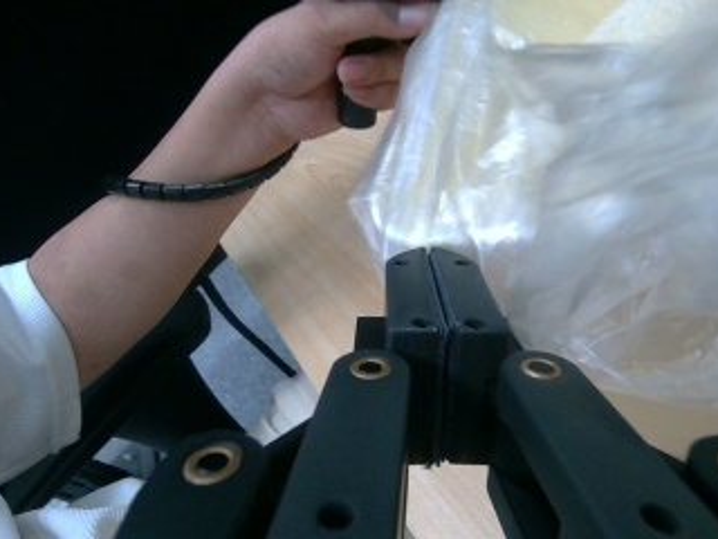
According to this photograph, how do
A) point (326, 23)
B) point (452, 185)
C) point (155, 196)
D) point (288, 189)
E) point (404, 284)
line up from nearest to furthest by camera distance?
point (404, 284), point (452, 185), point (326, 23), point (155, 196), point (288, 189)

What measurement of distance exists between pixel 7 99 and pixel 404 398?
964 millimetres

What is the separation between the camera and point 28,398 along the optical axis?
12.52 inches

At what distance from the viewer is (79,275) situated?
0.317m

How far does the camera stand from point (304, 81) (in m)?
0.261

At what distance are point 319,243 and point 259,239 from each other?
0.094 metres

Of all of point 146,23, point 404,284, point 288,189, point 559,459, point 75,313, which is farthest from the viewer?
point 146,23

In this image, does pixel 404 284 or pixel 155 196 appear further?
pixel 155 196

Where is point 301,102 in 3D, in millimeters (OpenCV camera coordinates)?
(-32, -94, 276)

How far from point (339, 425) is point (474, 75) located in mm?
152

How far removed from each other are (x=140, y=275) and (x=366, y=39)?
0.668 feet

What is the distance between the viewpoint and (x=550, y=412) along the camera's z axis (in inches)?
2.48

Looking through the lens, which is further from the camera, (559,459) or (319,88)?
(319,88)

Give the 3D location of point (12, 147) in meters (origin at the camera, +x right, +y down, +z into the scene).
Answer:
(-0.561, -0.198, 0.808)

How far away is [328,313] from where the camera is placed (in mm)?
346

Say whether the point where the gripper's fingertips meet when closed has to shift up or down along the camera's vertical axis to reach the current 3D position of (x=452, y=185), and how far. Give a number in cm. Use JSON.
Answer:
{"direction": "up", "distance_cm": 3.6}

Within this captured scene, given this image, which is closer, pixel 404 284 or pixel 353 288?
pixel 404 284

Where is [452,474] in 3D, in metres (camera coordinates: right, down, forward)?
(0.043, 0.094, 0.221)

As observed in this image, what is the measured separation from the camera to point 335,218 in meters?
0.418

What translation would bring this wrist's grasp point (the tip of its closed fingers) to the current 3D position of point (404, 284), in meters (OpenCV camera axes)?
(-0.003, -0.003, -0.007)

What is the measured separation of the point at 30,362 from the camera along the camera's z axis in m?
0.315

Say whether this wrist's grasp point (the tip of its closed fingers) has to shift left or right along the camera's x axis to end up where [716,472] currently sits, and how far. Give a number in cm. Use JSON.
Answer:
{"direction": "right", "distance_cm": 2.8}

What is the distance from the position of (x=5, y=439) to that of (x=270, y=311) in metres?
0.187

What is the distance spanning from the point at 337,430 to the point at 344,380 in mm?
11

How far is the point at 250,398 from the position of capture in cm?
132.3

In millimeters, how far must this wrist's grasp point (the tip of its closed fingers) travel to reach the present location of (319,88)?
196

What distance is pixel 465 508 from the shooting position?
208 millimetres
